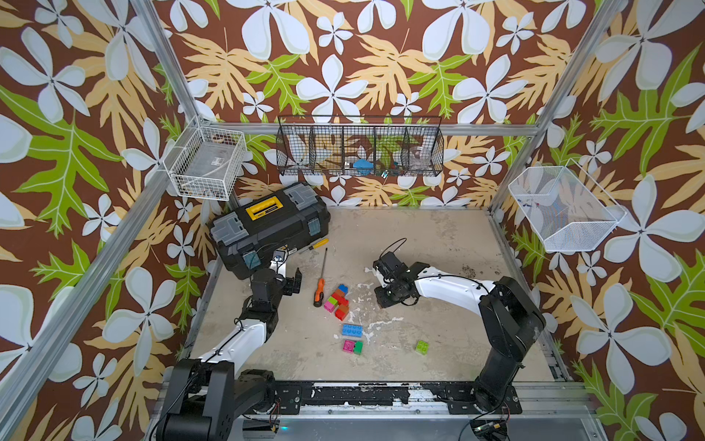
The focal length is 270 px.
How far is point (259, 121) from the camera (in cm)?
94.6
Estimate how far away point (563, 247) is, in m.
0.862
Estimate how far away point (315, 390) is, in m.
0.778
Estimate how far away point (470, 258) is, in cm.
106.6
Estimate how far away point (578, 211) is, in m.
0.794
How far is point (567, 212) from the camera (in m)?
0.833
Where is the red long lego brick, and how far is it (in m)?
(341, 300), 0.923 m
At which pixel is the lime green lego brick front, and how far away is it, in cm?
(422, 347), 83.7 cm
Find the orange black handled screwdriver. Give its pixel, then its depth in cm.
(318, 296), 92.8 cm
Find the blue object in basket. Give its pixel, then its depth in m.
(364, 167), 0.962 m
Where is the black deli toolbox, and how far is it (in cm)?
(255, 235), 90.3 cm
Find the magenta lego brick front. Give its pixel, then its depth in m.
(348, 346), 0.835 m
